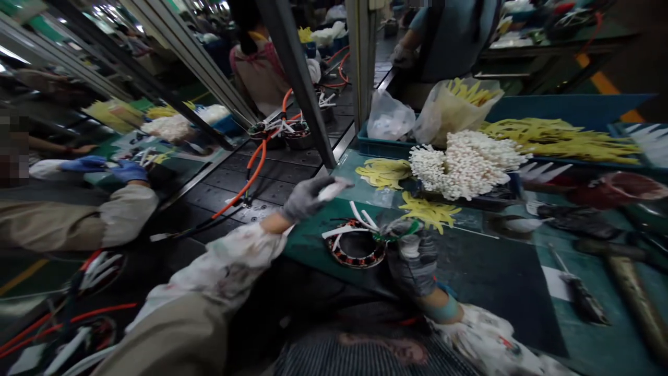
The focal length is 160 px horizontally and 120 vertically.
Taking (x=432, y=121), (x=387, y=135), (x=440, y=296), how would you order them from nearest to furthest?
(x=440, y=296) → (x=432, y=121) → (x=387, y=135)

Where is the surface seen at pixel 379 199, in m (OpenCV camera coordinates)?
(0.130, 0.038, 0.438)

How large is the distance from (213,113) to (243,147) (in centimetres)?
25.2

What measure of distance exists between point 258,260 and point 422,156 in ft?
1.314

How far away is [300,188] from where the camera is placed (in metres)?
0.268

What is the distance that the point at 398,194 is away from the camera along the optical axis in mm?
444

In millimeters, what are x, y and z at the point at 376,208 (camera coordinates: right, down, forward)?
(117, 69, 424)

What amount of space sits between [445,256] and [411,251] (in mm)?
194

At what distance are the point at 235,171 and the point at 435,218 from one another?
66.7cm

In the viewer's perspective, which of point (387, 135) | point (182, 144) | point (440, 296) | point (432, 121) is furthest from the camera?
point (182, 144)

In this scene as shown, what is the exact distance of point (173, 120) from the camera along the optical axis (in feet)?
2.070

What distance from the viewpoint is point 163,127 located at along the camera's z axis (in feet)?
2.046

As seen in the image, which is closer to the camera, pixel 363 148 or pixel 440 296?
pixel 440 296

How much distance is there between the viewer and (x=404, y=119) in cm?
49.2

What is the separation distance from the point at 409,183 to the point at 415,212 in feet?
0.371

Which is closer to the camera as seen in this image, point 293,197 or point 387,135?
point 293,197

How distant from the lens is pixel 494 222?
1.200ft

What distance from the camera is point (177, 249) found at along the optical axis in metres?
0.463

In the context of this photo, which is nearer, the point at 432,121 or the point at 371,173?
the point at 432,121

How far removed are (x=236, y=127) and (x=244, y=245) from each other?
2.431ft

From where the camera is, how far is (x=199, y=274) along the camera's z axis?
0.248m

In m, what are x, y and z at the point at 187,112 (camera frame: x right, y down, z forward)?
(-0.450, -0.316, 0.511)

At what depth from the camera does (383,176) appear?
471mm
